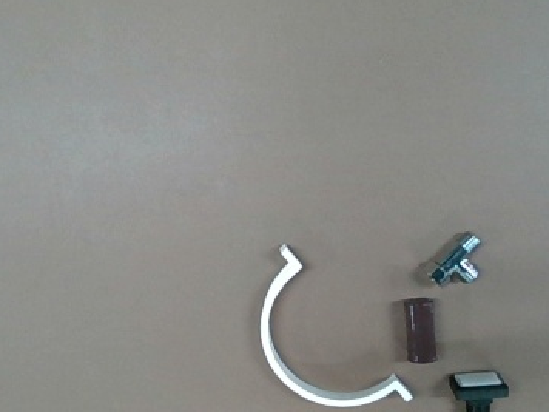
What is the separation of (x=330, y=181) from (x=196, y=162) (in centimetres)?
13.7

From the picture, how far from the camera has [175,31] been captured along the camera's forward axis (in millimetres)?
610

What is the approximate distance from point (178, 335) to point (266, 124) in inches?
9.29

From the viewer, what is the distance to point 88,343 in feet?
2.046

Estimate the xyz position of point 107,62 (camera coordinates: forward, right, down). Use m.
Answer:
(0.614, -0.169, -0.143)

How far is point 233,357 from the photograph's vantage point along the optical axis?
0.616 metres

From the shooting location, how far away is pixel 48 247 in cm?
62.3

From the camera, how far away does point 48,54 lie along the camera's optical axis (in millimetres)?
617

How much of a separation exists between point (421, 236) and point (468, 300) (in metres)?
0.080

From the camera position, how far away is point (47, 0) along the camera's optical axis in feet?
2.020

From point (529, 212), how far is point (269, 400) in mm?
326

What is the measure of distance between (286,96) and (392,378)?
0.303 metres

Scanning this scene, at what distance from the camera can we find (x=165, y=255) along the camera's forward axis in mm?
616

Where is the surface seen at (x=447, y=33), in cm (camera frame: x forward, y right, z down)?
(59.7, 16.6, -16.4)

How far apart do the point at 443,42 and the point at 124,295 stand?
0.407 m

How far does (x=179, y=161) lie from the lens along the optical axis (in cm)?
61.3

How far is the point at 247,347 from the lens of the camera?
2.017ft

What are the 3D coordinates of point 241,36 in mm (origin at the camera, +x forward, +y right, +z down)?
(607, -33, -165)
